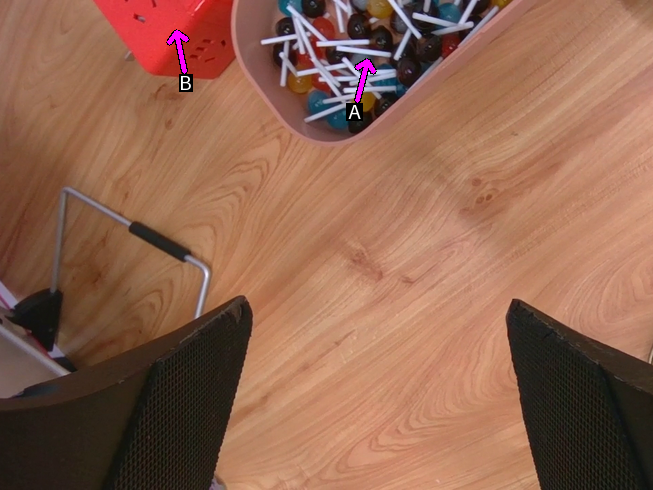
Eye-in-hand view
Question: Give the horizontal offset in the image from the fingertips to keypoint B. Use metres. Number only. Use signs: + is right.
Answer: -0.107

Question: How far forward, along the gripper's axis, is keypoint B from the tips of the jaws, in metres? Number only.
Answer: 0.150

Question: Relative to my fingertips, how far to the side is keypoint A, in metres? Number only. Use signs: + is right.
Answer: -0.007

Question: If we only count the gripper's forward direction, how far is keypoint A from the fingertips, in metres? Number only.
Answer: 0.152

